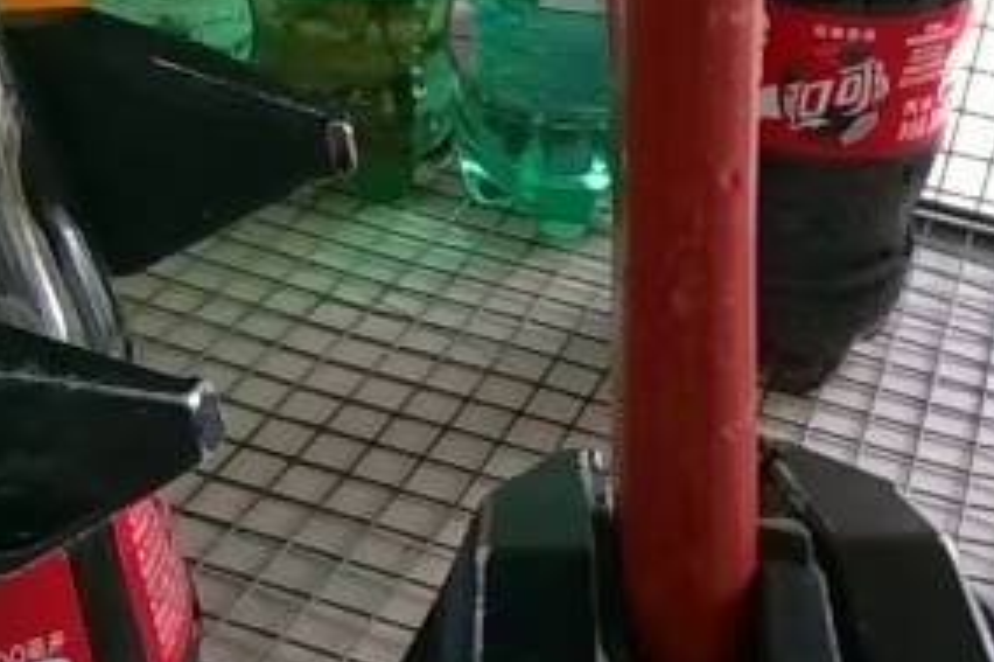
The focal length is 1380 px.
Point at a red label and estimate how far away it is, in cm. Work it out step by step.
Position in the image: (855, 82)
Endpoints: (866, 15), (866, 159)
Span in the image = 159 - 15 = 144 px
Actual span ≈ 3.0 cm
Depth = focal length · actual span / span in the image = 1380 · 3.0 / 144 = 28.8 cm
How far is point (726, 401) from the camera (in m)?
0.069
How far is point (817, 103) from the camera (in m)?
0.279
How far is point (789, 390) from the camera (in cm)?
32.8
